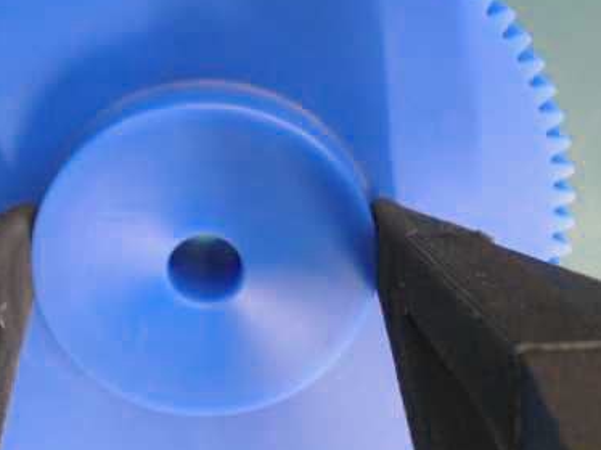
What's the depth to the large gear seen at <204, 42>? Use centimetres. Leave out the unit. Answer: 15.9
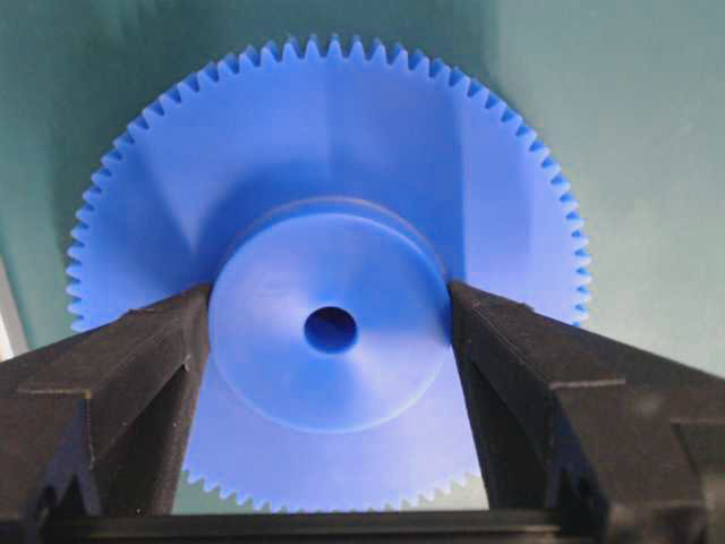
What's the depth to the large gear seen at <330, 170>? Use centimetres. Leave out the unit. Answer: 15.6
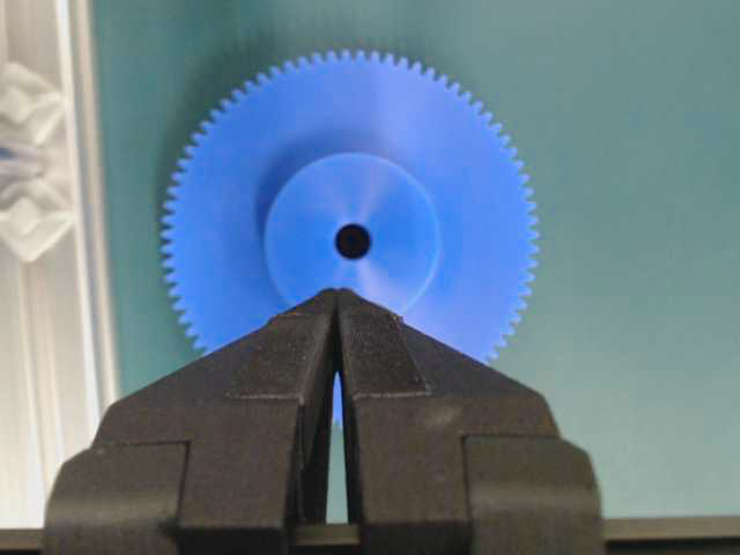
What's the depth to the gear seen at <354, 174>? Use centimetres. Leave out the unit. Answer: 23.4
